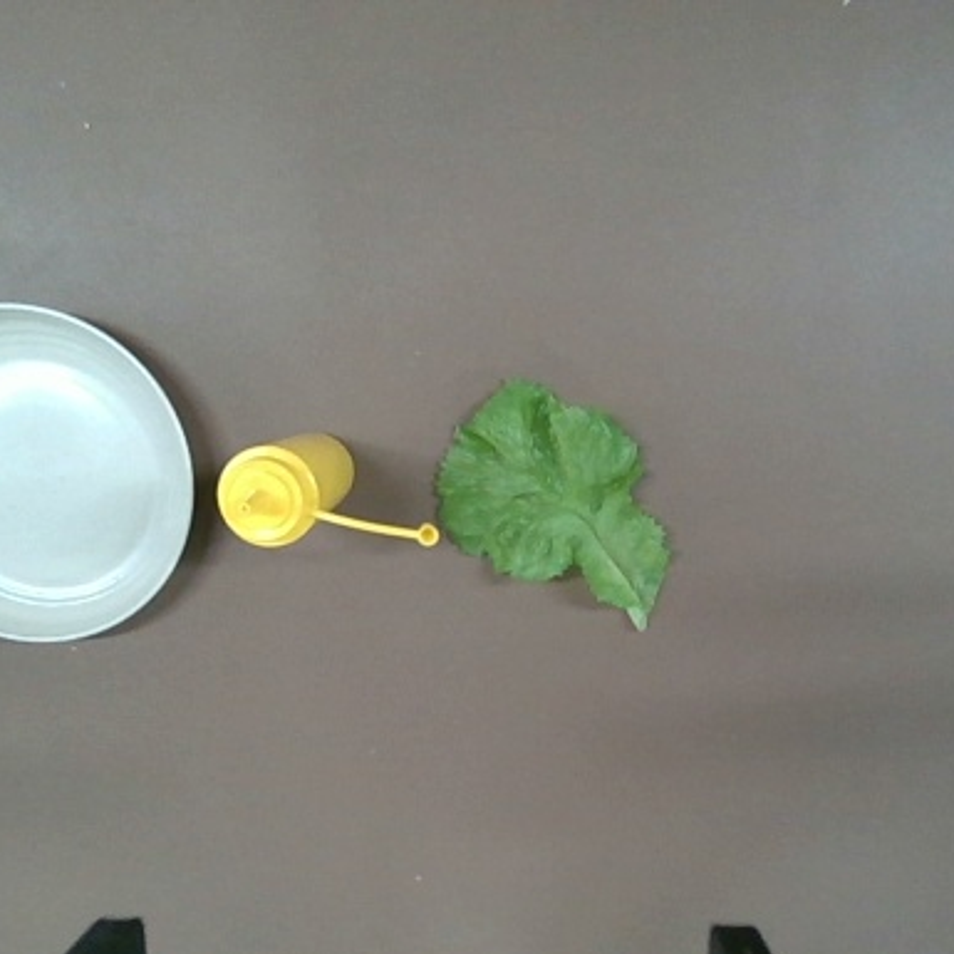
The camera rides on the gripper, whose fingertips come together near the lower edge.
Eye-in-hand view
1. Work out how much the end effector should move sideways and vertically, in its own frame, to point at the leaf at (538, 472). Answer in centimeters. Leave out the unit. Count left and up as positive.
[-3.9, 8.7]
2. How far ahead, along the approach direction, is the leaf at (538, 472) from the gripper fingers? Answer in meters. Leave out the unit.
0.426
